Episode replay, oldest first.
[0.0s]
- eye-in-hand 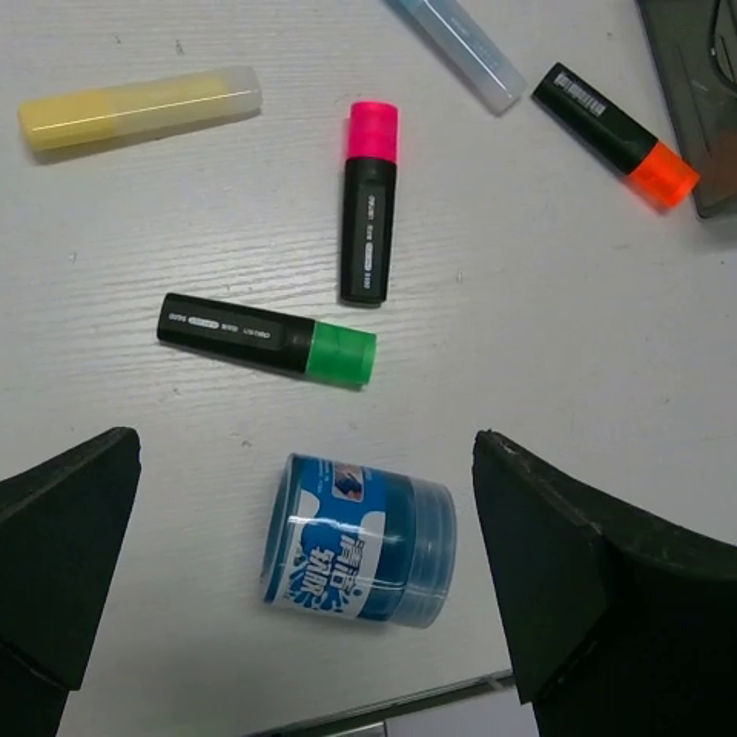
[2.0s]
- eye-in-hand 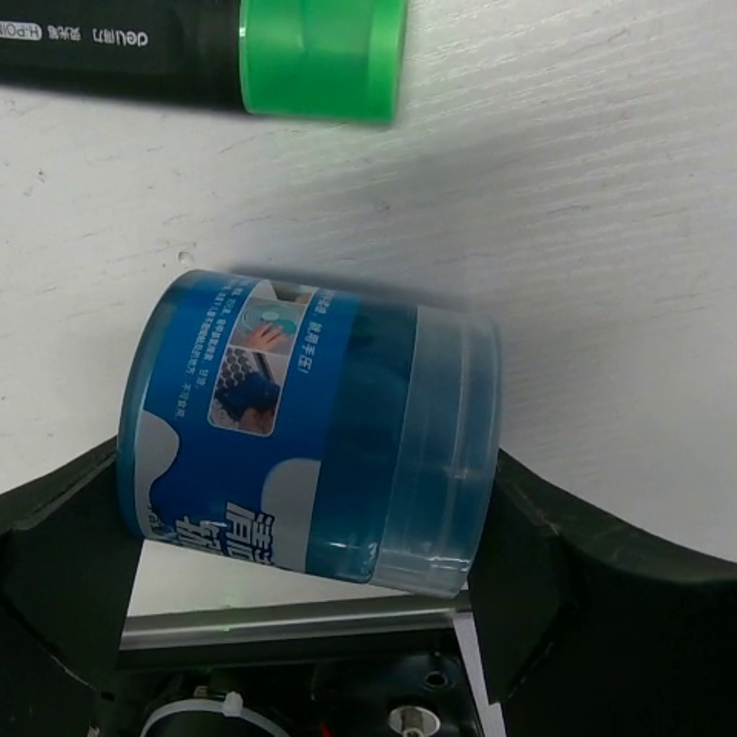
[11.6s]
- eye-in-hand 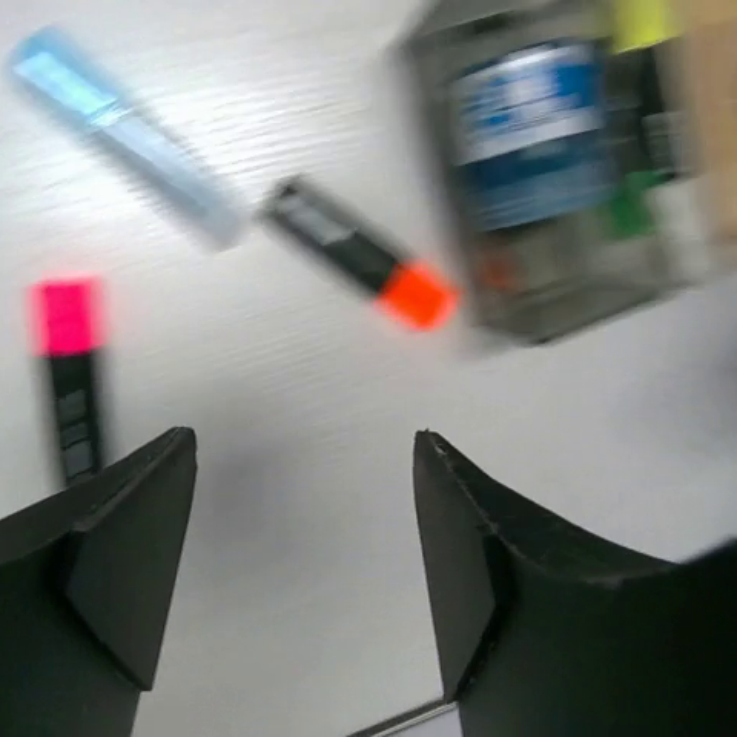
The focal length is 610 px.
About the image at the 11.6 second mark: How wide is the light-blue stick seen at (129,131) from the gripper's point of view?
about 1.1 in
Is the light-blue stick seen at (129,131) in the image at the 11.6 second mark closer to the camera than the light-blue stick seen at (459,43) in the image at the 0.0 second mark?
yep
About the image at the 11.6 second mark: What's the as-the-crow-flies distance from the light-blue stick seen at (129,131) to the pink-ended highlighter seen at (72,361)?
about 4.2 in
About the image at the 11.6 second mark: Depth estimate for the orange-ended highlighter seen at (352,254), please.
about 11.7 in
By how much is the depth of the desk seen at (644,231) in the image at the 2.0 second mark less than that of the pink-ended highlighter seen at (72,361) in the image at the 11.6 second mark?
5.2 in
